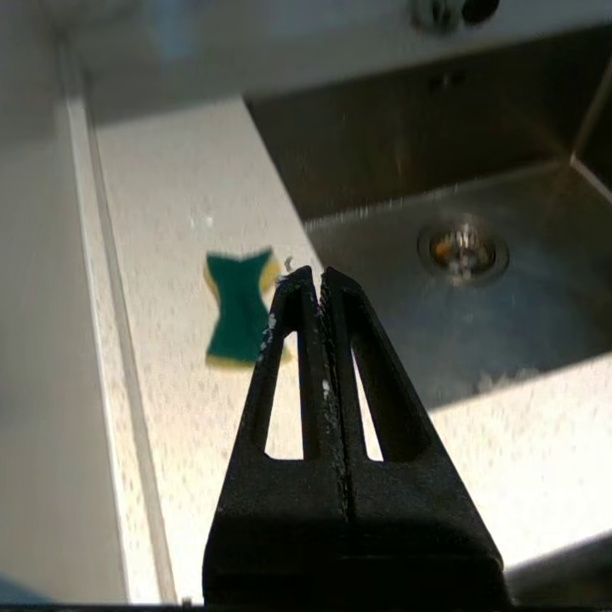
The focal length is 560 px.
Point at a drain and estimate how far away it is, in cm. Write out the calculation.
Pixel: (460, 249)
Edge pixels: (432, 225), (493, 280)
Size in pixels = √((493 - 432)² + (280 - 225)²) = 82 px
Actual size ≈ 10.8 cm
Depth = focal length × actual size / size in pixels = 560 × 10.8 / 82 = 73.8 cm
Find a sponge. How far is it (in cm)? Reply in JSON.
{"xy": [237, 277], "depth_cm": 39.1}
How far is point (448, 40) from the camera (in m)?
0.625
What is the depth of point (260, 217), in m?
0.424
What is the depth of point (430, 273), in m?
0.699
